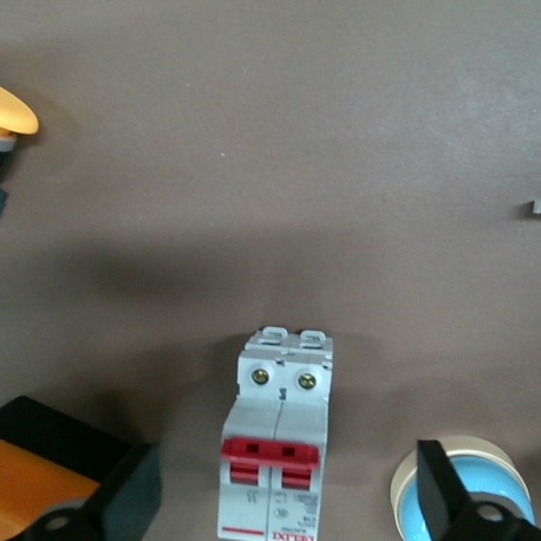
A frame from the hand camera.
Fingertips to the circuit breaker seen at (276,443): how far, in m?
Approximately 0.016 metres.
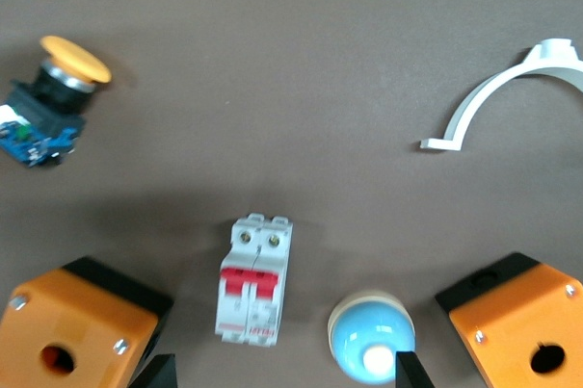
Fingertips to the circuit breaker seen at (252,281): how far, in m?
Approximately 0.055 metres.
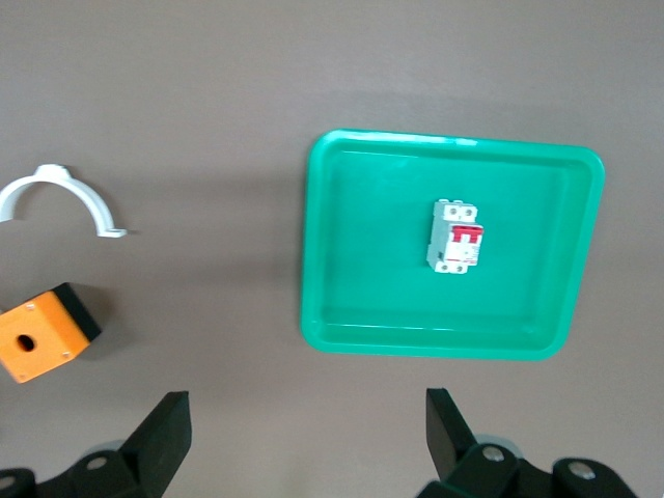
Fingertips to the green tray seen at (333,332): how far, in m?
Approximately 0.338 metres.
